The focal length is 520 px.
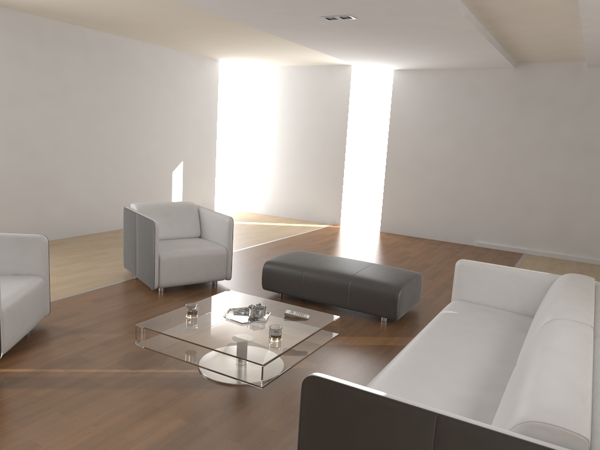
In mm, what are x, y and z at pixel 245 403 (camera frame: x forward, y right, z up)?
(2816, -294, -967)

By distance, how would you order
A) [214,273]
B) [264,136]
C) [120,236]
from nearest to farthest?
1. [214,273]
2. [120,236]
3. [264,136]

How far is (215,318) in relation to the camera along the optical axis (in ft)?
10.6

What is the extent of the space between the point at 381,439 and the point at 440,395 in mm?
704

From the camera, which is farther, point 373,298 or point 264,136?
point 264,136

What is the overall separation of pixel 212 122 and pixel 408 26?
15.0 ft

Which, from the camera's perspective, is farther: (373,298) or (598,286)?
(373,298)

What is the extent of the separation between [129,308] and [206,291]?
0.77 meters

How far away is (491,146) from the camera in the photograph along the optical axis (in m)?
7.34

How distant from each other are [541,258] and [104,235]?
5.84 m

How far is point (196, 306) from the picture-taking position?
127 inches

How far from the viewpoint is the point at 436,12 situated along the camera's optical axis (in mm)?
4277

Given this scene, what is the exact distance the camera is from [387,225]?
27.1 ft

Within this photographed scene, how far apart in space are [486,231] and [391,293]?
401 centimetres

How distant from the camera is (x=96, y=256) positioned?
574 centimetres

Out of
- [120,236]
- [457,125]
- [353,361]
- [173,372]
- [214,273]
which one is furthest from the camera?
[457,125]

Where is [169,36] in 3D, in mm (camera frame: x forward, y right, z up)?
(6661, -1679, 2415)

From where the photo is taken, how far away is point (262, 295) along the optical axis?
4715 mm

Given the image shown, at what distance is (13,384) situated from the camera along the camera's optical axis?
113 inches

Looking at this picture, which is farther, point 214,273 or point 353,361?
point 214,273

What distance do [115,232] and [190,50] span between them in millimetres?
2931

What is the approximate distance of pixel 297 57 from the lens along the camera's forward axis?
7.75 m

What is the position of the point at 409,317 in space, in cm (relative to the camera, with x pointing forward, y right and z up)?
(434, 92, -78)
